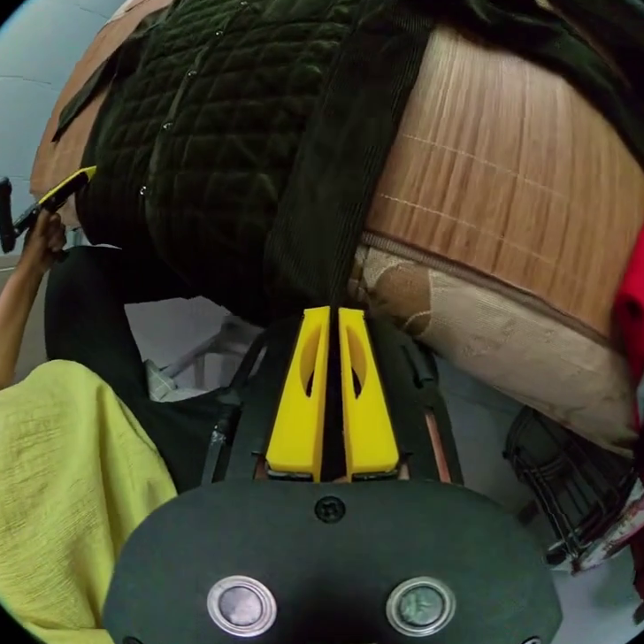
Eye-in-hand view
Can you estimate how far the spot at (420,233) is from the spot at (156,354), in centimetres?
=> Straight line: 132.1 cm.
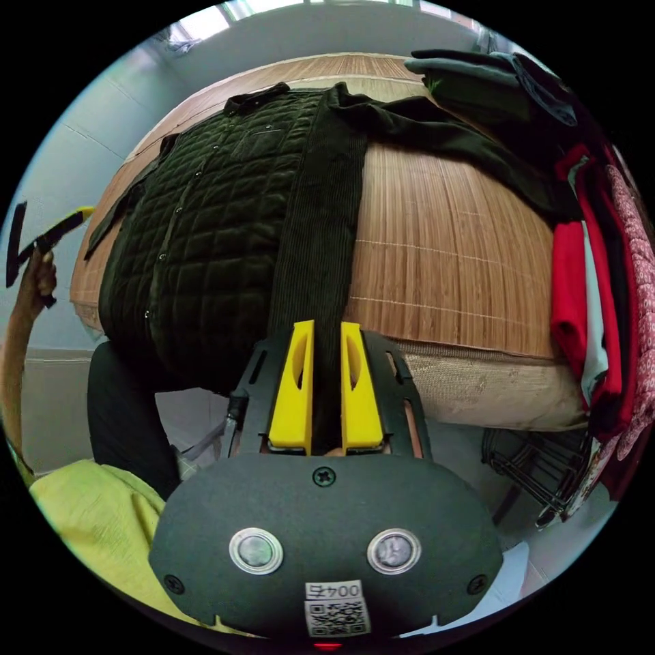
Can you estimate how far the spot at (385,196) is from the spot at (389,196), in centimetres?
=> Straight line: 0.5 cm.
